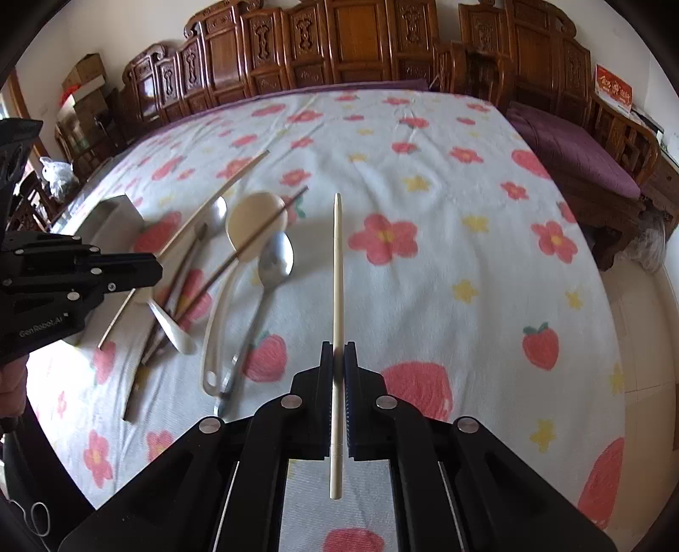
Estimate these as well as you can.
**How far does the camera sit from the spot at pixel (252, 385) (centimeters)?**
15.2 cm.

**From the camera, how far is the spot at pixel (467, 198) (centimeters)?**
22.3 cm.

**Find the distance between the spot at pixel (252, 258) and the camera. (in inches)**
7.8 in.

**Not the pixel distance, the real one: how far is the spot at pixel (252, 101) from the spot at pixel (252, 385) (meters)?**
1.264 m.

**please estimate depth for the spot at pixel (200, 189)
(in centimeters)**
30.1 cm.

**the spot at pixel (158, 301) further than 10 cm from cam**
Yes.

